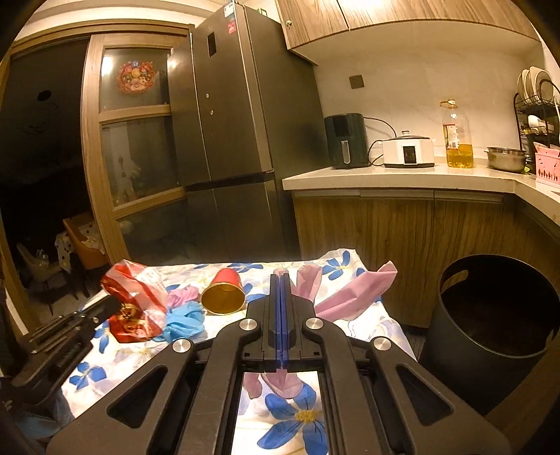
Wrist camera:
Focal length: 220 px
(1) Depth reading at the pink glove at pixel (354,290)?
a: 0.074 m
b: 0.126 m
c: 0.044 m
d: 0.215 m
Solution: b: 0.126 m
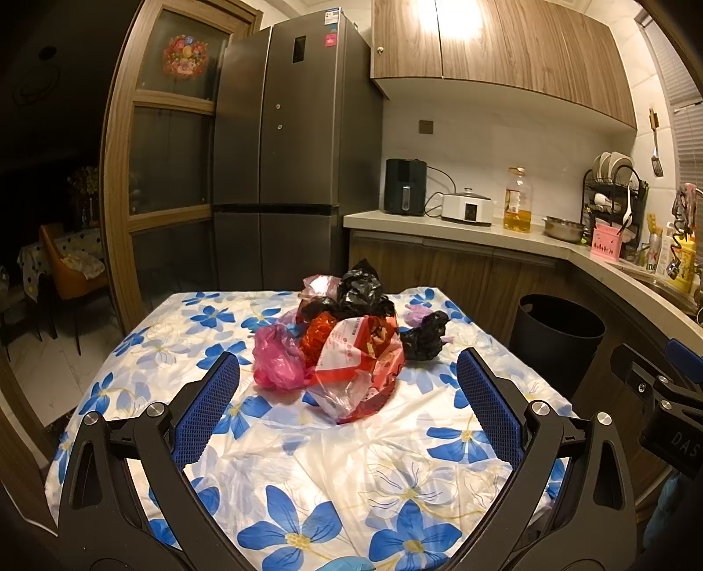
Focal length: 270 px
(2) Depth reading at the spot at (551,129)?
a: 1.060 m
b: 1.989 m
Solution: a: 1.060 m
